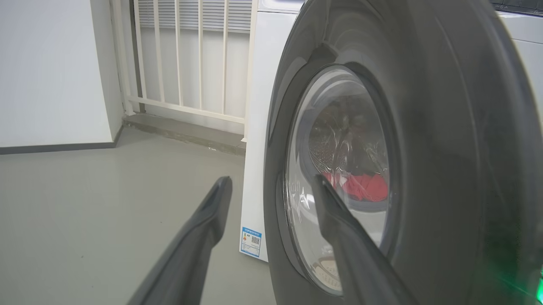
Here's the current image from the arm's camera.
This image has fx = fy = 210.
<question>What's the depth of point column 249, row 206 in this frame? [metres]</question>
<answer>0.592 m.</answer>
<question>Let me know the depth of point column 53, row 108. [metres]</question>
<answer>1.112 m.</answer>
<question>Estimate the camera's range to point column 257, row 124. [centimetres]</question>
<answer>49.1 cm.</answer>
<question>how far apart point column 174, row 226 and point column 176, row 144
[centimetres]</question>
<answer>76.9 cm.</answer>
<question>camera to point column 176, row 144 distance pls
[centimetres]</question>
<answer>140.2 cm.</answer>
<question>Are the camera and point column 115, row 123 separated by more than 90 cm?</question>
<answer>Yes.</answer>
